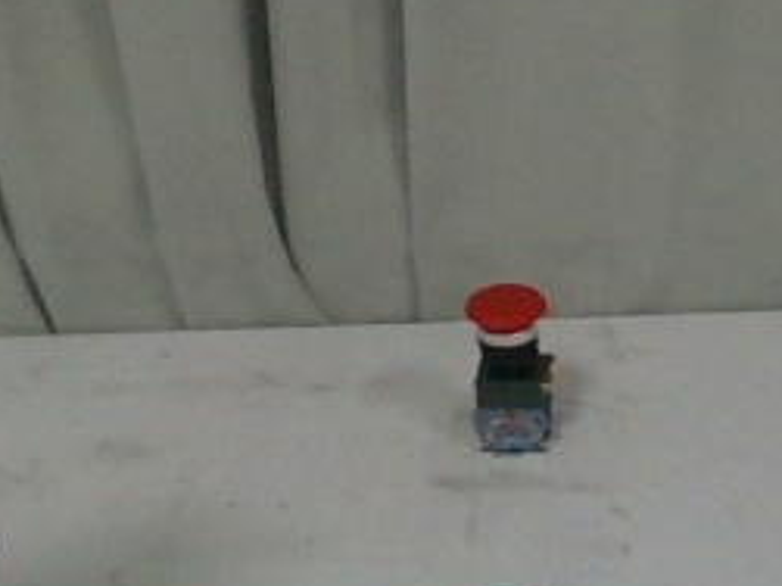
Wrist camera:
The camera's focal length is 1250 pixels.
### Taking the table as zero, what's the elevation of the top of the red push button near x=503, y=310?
The top of the red push button near x=503, y=310 is 75 millimeters above the table.

